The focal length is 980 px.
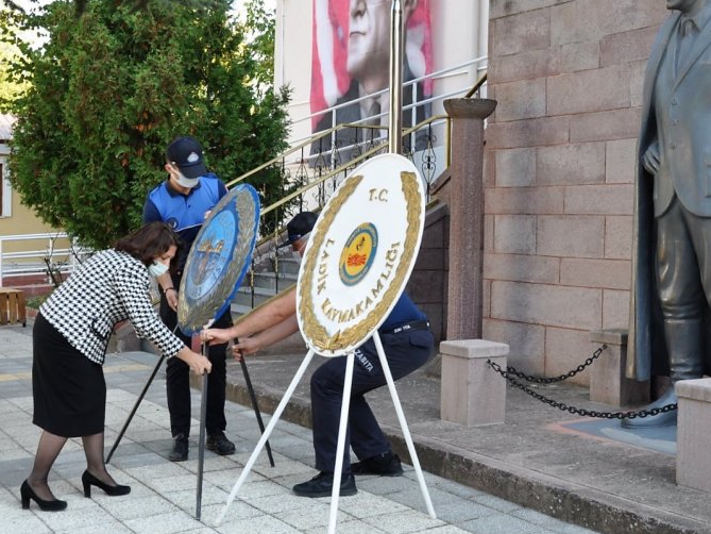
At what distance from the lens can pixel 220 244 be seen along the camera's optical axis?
500cm

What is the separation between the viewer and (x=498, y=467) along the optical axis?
5061mm

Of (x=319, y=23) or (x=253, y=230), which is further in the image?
(x=319, y=23)

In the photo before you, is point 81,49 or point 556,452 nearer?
point 556,452

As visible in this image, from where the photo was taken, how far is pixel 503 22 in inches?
319

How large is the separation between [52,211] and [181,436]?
7.52 m

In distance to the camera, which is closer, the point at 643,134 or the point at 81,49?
the point at 643,134

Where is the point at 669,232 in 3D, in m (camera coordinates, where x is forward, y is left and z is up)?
(5.75, -1.86, 0.20)

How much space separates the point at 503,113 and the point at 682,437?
4052mm

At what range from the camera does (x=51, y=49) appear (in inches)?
487

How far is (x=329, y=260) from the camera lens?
179 inches

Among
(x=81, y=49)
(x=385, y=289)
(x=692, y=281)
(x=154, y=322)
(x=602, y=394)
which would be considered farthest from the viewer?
(x=81, y=49)

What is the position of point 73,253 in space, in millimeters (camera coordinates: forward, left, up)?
(15179, 4308, 206)

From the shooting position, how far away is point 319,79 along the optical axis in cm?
1800

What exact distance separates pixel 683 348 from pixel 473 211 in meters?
2.48

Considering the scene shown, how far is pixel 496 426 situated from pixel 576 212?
6.89 feet

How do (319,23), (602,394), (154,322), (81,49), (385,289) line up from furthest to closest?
(319,23)
(81,49)
(602,394)
(154,322)
(385,289)

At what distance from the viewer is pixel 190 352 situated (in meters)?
4.73

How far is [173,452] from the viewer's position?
590 cm

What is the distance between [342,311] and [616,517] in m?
1.52

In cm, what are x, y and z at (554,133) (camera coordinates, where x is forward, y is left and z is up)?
(761, -156, 105)

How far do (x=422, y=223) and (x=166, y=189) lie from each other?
2.44m

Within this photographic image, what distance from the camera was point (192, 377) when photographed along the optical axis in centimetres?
827
